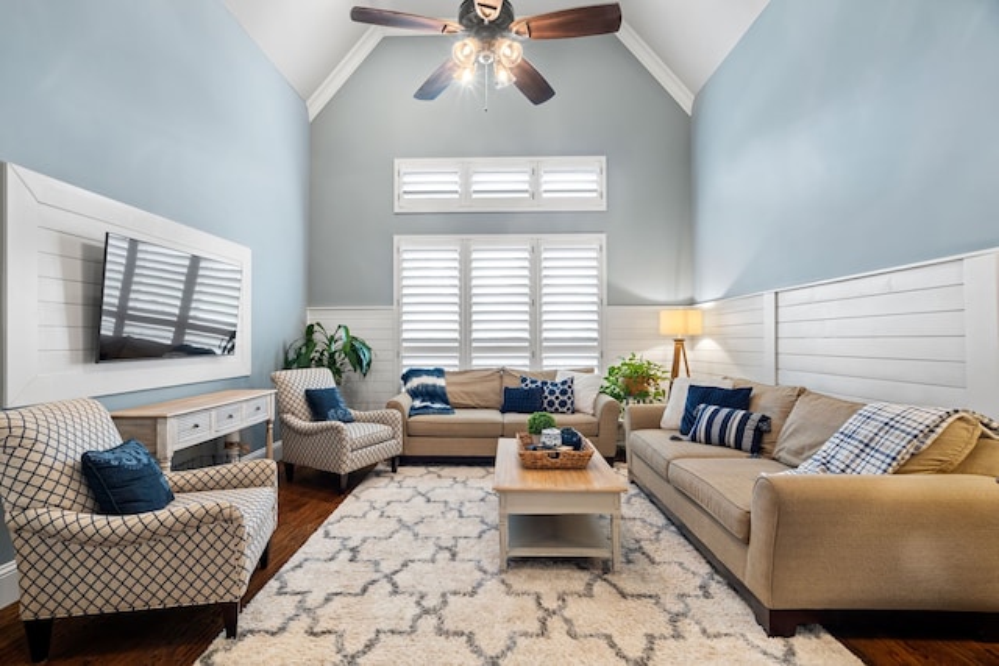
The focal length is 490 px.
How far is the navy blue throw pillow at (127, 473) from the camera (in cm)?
190.0
